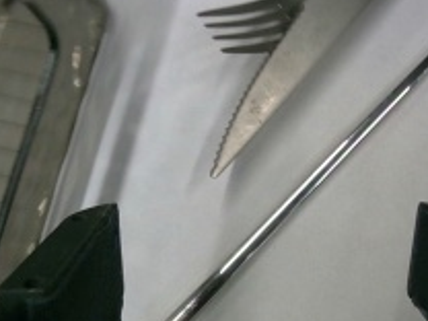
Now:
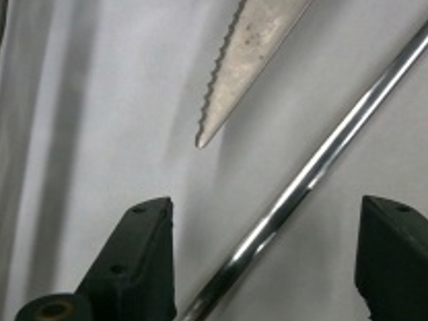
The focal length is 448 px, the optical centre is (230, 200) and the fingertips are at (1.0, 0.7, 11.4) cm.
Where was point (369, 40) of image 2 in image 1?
[339, 115]
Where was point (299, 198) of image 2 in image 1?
[281, 222]
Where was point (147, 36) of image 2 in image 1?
[183, 101]
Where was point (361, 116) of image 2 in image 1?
[331, 165]
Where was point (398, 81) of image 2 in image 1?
[357, 144]
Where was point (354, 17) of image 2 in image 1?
[329, 99]
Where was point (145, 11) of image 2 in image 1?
[184, 85]
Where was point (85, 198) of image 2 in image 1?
[127, 210]
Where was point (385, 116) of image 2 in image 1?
[347, 168]
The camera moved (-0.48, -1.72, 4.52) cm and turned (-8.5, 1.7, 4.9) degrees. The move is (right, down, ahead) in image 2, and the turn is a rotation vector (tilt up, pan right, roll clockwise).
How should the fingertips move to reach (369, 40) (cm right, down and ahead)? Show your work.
In image 1: (339, 115)
Lens distortion: small
With the camera's turn undone = (339, 115) rotated by (8.5, -1.7, -4.9) degrees = (318, 36)
Disparity in x = 318 − 369 = -51 px
Pixels from centre = 318 − 230 = 88 px
Depth = (focal length × move right − pixels from centre × move ahead) ÷ disparity = (448 × (-0.48) − 88 × 4.52) ÷ (-51) = (-215.04 − 397.76) ÷ (-51) = -612.8 ÷ (-51) = 12.0 cm
Right of the camera = (x − centre x) × depth ÷ focal length = (369 − 230) × 12.0 ÷ 448 = 3.7 cm
Down from the camera = (y − centre y) × depth ÷ focal length = (40 − 200) × 12.0 ÷ 448 = -4.3 cm
Offset = (right, down, depth) − fingertips = (3.7, -4.3, 12.0) − (1.0, 0.7, 11.4) = (2.7, -5.0, 0.6) cm
Would the fingertips close on that exact spot? no
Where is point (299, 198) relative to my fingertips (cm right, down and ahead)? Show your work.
In image 1: (281, 222)
Lens distortion: small
With the camera's turn undone = (281, 222) rotated by (8.5, -1.7, -4.9) degrees = (267, 152)
Disparity in y = 152 − 198 = -46 px
Pixels from centre = 152 − 200 = -48 px
Depth = (focal length × move down − pixels from centre × move ahead) ÷ disparity = (448 × (-1.72) − (-48) × 4.52) ÷ (-46) = (-770.56 − (-216.96)) ÷ (-46) = -553.6 ÷ (-46) = 12.0 cm
Right of the camera = (x − centre x) × depth ÷ focal length = (299 − 230) × 12.0 ÷ 448 = 1.8 cm
Down from the camera = (y − centre y) × depth ÷ focal length = (198 − 200) × 12.0 ÷ 448 = -0.1 cm
Offset = (right, down, depth) − fingertips = (1.8, -0.1, 12.0) − (1.0, 0.7, 11.4) = (0.8, -0.8, 0.6) cm
Would the fingertips close on that exact spot? maybe
